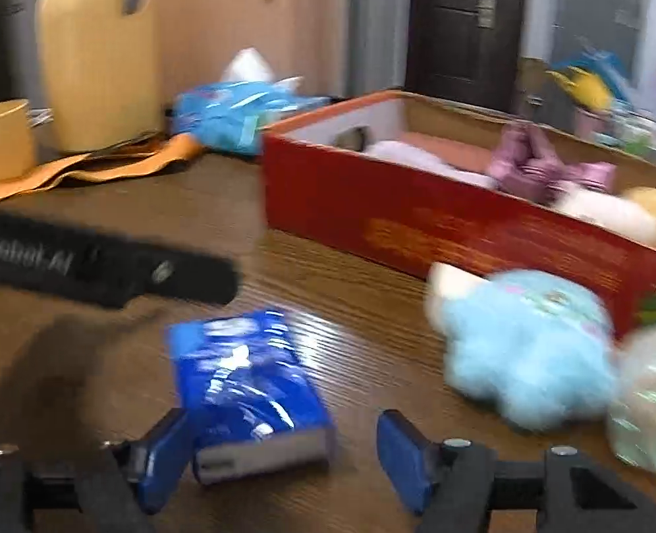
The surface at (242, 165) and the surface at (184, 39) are 25 cm apart.
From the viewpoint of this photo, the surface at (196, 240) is 33 cm away.
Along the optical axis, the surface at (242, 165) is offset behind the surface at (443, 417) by 26 cm.
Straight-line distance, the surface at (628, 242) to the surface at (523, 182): 18 cm.
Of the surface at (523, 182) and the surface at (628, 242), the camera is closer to the surface at (628, 242).
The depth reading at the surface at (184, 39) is 57 cm.
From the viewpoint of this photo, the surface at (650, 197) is 33 cm away.
